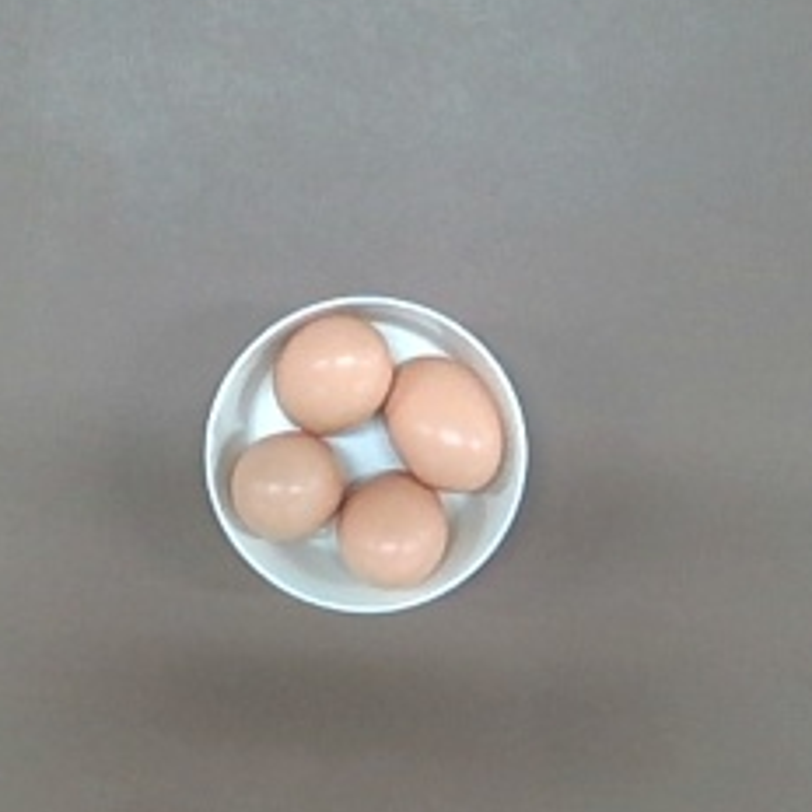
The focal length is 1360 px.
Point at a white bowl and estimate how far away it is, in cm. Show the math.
Location: (309, 572)
Edges: (204, 455), (526, 455)
Size in the image = 526 − 204 = 322 px
Actual size ≈ 12.1 cm
Distance from the camera = focal length × actual size ÷ size in the image = 1360 × 12.1 ÷ 322 = 51.1 cm
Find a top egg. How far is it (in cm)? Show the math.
Location: (330, 372)
Edges: (291, 417), (377, 330)
Size in the image = √((377 − 291)² + (417 − 330)²) = 122 px
Actual size ≈ 4.5 cm
Distance from the camera = focal length × actual size ÷ size in the image = 1360 × 4.5 ÷ 122 = 50.2 cm
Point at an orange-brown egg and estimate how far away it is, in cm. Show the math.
Location: (439, 414)
Edges: (444, 358), (444, 488)
Size in the image = 488 − 358 = 130 px
Actual size ≈ 4.9 cm
Distance from the camera = focal length × actual size ÷ size in the image = 1360 × 4.9 ÷ 130 = 51.3 cm
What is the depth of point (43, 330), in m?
0.546
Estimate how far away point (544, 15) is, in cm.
51.4
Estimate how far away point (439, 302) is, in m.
0.538
